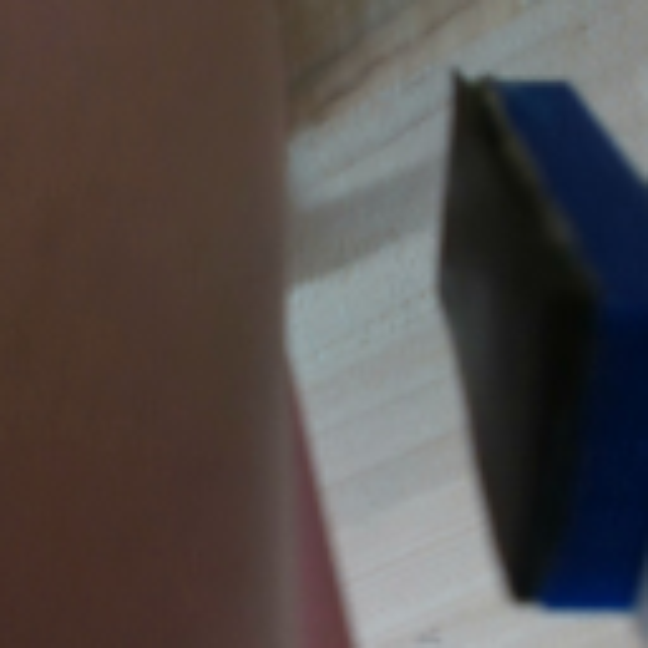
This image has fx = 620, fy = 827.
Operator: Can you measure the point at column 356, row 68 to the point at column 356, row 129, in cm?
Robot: 0.8 cm.
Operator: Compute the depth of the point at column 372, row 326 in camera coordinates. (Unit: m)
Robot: 0.120 m.
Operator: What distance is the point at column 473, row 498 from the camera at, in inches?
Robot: 5.6 in.
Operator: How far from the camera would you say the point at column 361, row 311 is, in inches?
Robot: 4.7 in.
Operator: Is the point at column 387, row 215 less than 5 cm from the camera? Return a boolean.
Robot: False
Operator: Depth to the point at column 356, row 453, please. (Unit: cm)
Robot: 13.5 cm.
